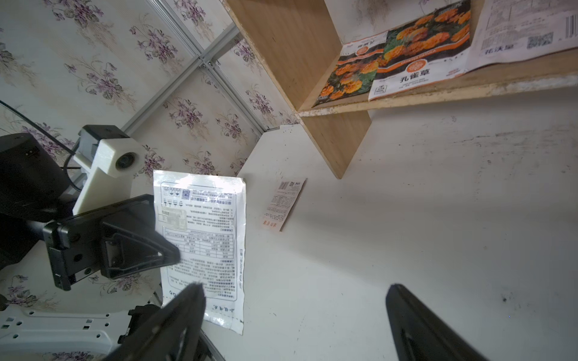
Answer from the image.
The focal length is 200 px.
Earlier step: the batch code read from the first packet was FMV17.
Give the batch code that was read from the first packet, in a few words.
FMV17
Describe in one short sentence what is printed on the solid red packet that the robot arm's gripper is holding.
The packet in the gripper is not red but white or silvery, and it is covered in small printed text.
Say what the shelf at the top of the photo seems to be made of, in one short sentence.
It seems to be made of wood or a wood-like board.
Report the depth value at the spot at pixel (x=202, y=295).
Maybe 9.1 centimetres.
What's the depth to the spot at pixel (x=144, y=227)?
About 21.6 centimetres from the camera.
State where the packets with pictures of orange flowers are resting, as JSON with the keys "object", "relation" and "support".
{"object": "packets with orange flower pictures", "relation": "on", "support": "shelf"}
